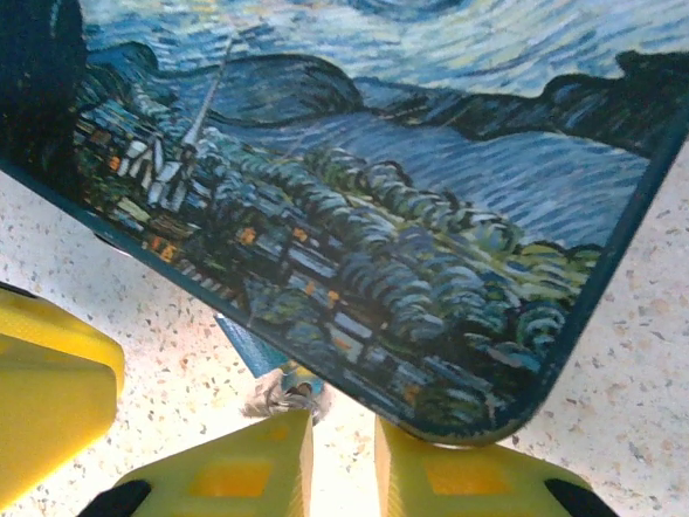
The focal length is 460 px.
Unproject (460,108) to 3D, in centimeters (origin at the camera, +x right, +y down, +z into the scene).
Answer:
(1.8, -2.3, 7.0)

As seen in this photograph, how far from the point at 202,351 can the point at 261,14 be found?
121 millimetres

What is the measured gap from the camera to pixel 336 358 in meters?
0.073

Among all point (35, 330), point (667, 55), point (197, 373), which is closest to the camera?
point (667, 55)

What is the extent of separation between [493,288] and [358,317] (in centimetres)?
2.1

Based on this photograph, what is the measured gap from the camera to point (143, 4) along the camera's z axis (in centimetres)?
9.3

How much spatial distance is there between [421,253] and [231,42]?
2.11 inches

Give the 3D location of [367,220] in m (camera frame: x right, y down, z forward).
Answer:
(0.004, -0.006, 0.073)

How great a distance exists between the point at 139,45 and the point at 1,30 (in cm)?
4.4

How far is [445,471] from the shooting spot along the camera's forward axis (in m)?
0.069

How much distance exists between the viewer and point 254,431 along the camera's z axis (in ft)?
0.263

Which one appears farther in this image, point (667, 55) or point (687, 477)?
point (687, 477)

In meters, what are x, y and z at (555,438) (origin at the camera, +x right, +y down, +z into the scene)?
(0.058, 0.050, 0.127)

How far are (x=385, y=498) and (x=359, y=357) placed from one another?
0.029 metres

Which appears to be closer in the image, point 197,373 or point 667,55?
point 667,55

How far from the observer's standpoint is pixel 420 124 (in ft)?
0.235

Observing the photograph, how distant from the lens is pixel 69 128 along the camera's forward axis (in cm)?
9.7

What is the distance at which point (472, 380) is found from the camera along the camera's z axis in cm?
6.7

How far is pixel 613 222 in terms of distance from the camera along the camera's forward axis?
6.3 cm

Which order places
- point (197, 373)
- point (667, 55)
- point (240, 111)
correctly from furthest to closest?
point (197, 373) > point (240, 111) > point (667, 55)

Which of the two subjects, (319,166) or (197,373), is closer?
(319,166)

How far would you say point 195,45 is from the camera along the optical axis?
0.088m

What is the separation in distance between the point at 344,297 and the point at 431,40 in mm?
43
